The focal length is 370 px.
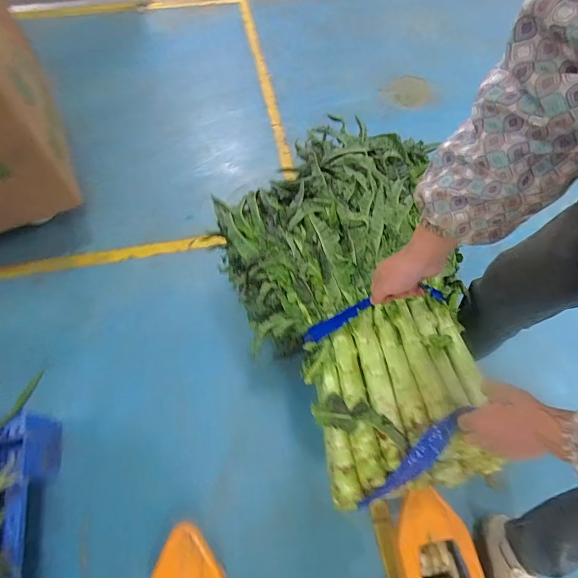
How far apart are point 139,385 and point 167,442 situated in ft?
0.571

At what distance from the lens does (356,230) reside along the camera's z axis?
0.752m

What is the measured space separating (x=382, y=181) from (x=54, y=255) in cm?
107.7

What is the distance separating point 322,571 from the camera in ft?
2.853

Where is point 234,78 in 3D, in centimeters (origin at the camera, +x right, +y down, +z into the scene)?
(-25.4, -97.2, 171.8)

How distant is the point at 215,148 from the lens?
151.5 cm

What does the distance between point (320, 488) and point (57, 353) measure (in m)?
0.786

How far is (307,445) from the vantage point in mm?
1031

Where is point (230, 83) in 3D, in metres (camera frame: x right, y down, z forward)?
(-0.268, -0.940, 1.705)

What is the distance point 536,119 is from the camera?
12.03 inches

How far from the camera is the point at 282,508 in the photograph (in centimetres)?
94.1

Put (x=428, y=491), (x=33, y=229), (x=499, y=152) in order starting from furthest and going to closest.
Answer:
1. (x=33, y=229)
2. (x=428, y=491)
3. (x=499, y=152)

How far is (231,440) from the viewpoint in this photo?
1019 mm

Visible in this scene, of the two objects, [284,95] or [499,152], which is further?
[284,95]

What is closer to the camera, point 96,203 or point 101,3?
point 96,203

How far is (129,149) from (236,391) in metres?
1.009

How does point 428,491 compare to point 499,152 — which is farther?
point 428,491

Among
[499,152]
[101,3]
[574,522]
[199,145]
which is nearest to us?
[499,152]

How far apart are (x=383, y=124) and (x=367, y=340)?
3.947 ft

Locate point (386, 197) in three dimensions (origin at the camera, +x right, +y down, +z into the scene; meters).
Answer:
(0.199, -0.187, 0.757)

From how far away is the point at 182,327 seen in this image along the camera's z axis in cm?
107.3

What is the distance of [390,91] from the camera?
1.627 meters

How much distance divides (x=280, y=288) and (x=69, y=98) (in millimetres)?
1457
